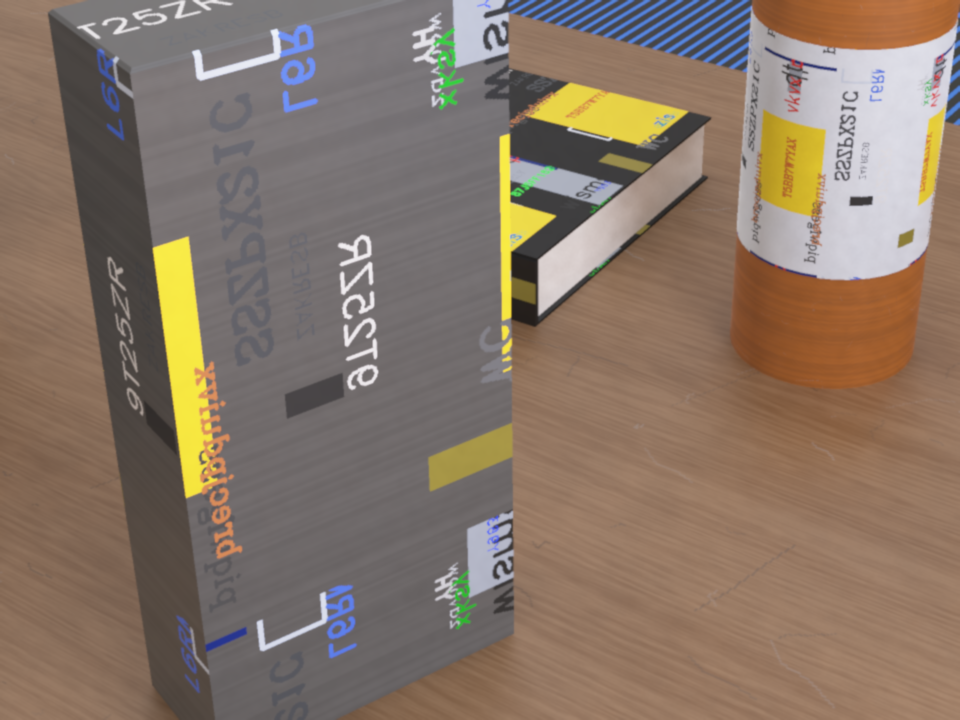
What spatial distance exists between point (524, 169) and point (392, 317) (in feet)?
0.840

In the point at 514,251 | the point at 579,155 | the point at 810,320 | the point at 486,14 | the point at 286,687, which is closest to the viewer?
the point at 486,14

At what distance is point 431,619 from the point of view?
0.453m

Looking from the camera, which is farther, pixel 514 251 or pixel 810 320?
pixel 514 251

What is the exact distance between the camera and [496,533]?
1.486ft

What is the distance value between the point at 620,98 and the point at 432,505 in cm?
30.3

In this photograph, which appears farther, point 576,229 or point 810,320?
point 576,229

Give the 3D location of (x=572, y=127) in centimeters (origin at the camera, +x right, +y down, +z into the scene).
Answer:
(3.5, -8.7, 67.6)

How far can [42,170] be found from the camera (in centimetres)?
71.1

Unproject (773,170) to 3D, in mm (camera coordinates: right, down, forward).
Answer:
(88, -57, 542)

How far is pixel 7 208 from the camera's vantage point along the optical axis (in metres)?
0.685

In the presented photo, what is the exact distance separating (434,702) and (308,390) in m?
0.103

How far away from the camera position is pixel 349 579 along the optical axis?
43.0 cm

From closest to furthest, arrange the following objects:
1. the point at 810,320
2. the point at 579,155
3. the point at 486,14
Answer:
the point at 486,14
the point at 810,320
the point at 579,155

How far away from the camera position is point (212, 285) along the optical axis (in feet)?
1.207

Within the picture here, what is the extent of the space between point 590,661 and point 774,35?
19.0cm

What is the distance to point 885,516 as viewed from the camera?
515 mm

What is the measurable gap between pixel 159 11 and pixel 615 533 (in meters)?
0.218

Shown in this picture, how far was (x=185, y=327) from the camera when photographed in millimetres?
369

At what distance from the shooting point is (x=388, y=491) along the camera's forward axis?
0.424 meters

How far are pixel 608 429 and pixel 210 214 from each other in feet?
0.727

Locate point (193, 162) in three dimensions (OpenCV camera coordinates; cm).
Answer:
(-5.6, -3.9, 35.2)

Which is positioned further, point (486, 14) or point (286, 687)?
point (286, 687)
